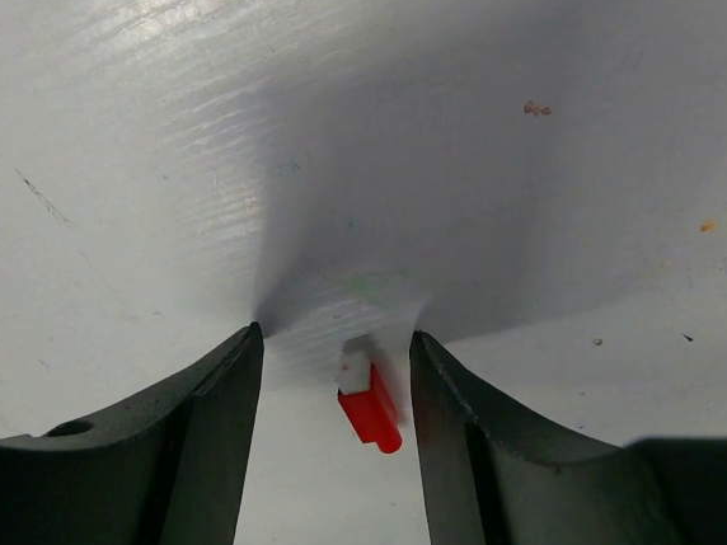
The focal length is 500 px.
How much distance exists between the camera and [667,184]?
0.120m

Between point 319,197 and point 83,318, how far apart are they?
8.9 centimetres

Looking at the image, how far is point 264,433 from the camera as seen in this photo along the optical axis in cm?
18.3

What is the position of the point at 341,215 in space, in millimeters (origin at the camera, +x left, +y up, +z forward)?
(6, 15, 130)

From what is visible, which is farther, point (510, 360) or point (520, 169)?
point (510, 360)

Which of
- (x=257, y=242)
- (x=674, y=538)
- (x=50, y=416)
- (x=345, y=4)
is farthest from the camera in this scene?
(x=50, y=416)

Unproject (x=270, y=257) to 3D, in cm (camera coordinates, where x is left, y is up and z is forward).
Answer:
(2.6, 0.4, 13.8)

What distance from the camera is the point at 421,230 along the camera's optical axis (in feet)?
0.430

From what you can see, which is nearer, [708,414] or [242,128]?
[242,128]

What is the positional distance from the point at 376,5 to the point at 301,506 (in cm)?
19.2

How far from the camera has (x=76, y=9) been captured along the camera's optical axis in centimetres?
10.4

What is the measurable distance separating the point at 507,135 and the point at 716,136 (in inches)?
1.84

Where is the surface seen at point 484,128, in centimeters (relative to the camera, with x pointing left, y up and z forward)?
(-2.8, 3.3, 11.5)

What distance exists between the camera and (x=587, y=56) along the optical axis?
10.5 cm

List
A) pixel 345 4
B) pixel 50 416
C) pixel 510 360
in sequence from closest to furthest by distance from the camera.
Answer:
pixel 345 4
pixel 510 360
pixel 50 416

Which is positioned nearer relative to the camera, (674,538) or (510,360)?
(674,538)

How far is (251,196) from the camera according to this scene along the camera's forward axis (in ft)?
0.419

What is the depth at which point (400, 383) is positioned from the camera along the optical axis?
164 mm

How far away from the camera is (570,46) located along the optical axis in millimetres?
104

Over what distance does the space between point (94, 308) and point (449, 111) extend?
12.0cm

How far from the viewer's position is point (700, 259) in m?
0.132

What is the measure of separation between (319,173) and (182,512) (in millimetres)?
79
